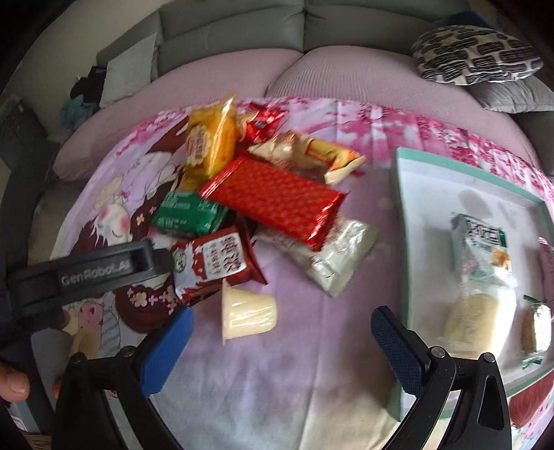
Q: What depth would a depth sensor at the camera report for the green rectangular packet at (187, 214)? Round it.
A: 7 in
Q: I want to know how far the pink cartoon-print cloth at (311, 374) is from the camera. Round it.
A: 5 in
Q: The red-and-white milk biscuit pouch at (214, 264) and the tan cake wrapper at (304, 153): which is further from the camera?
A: The tan cake wrapper
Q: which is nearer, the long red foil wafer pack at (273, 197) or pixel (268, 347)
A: Pixel (268, 347)
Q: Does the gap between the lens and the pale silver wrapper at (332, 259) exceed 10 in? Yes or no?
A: No
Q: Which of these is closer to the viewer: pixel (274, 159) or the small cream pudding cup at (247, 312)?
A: The small cream pudding cup at (247, 312)
